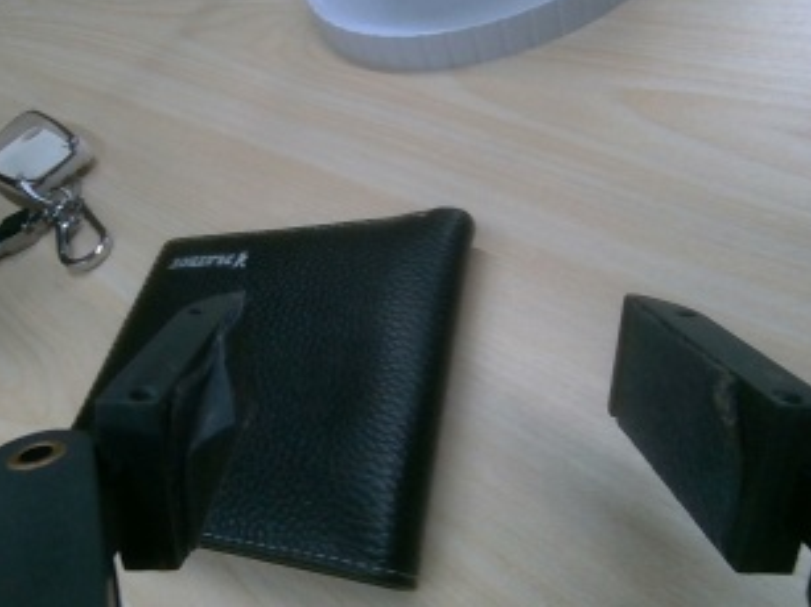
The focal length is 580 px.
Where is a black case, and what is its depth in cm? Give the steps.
Location: (350, 283)
Opposite edges: (242, 554), (295, 231)
Span in pixels = √((295 - 242)² + (554 - 231)²) = 327 px
True span ≈ 9.2 cm
Depth = focal length · true span / span in pixels = 580 · 9.2 / 327 = 16.3 cm
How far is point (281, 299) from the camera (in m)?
0.167
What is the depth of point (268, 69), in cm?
26.7
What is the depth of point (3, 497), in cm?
5.7
